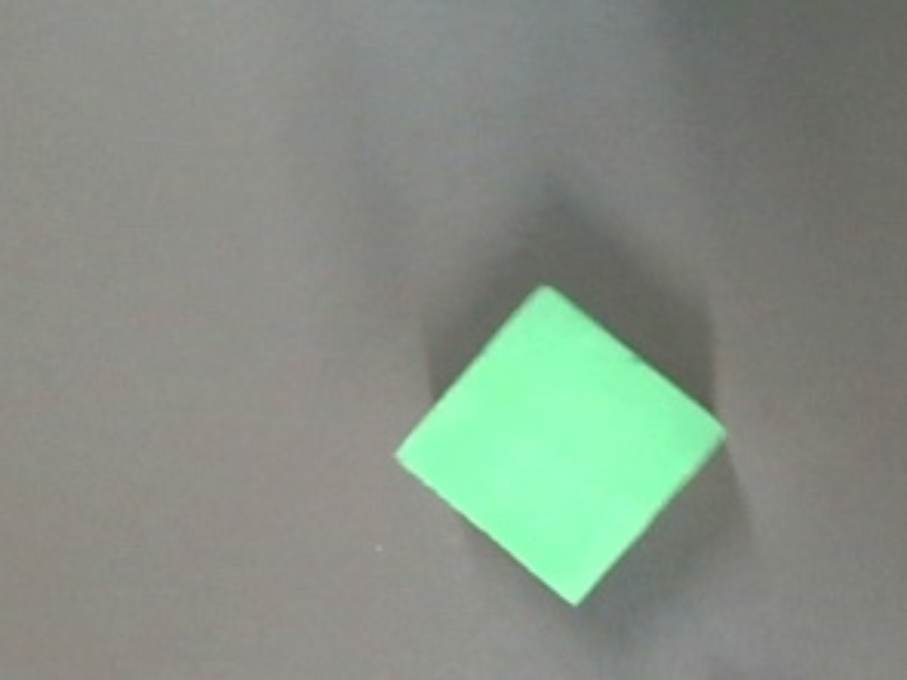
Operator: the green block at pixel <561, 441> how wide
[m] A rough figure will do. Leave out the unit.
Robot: 0.06
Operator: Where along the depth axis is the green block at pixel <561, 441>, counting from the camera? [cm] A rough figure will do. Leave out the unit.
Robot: 30
